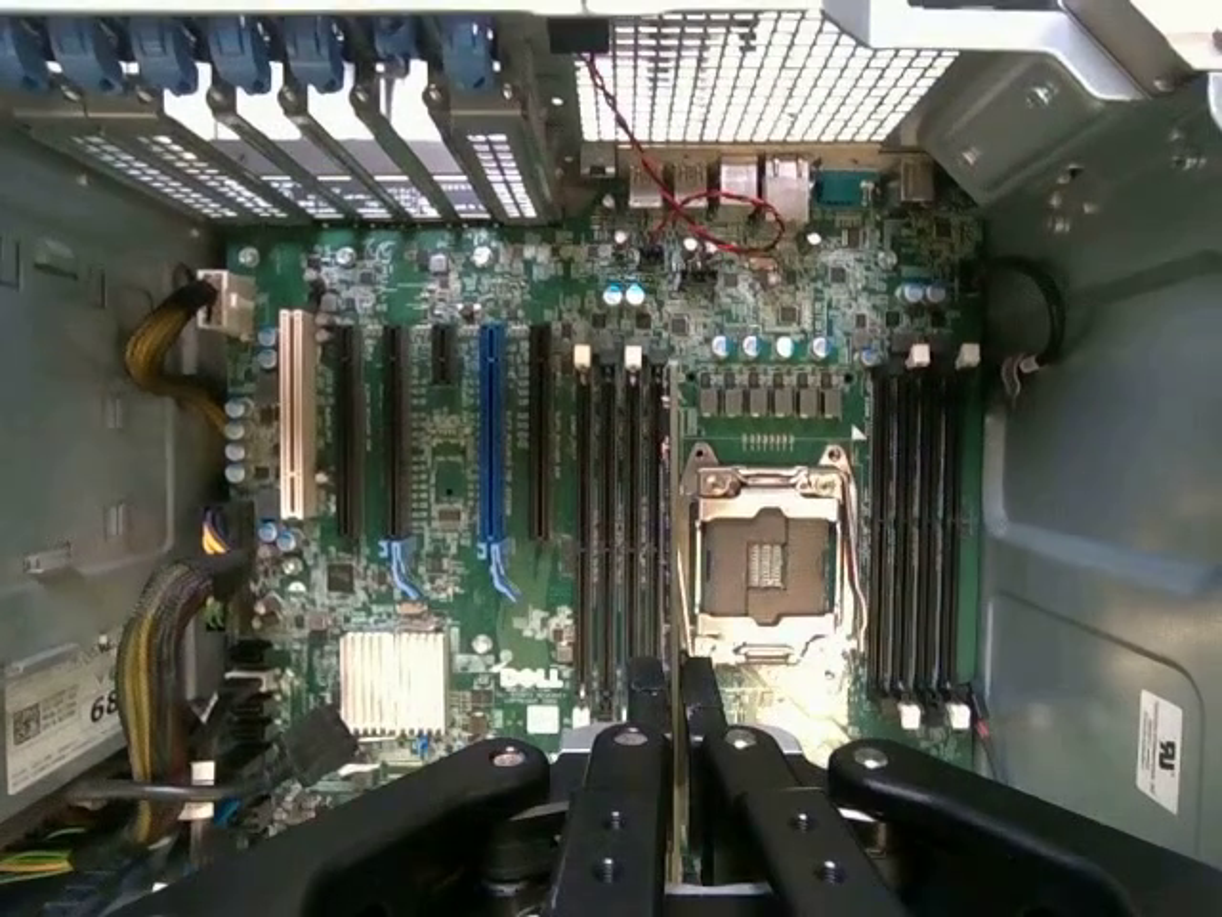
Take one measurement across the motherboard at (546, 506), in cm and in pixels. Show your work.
Actual size ≈ 30.5 cm
Edges: (257, 527), (975, 477)
Apparent size = √((975 - 257)² + (527 - 477)²) = 720 px
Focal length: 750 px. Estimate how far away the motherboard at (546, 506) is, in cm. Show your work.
Distance = focal length × actual size / apparent size = 750 × 30.5 / 720 = 31.8 cm
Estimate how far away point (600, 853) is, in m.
0.079
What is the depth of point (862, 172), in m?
0.303
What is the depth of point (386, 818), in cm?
8.6
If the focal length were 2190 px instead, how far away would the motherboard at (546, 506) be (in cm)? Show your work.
Distance = focal length × actual size / apparent size = 2190 × 30.5 / 720 = 92.8 cm
